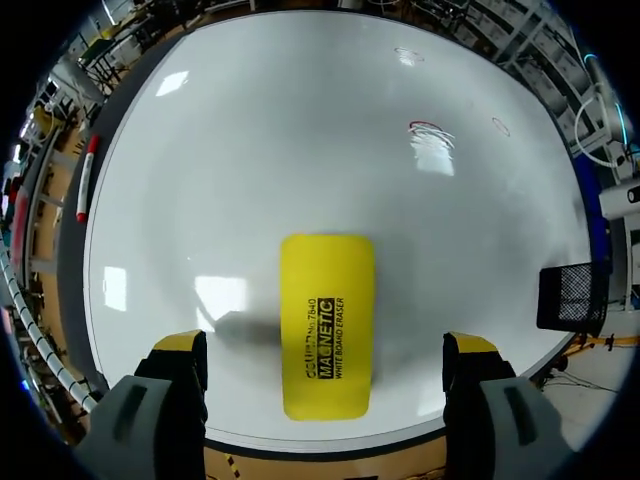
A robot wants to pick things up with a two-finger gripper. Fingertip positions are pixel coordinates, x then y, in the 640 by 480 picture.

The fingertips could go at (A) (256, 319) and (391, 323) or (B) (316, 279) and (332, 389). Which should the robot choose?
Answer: A

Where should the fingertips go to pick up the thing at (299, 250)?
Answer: [[266, 329], [381, 328]]

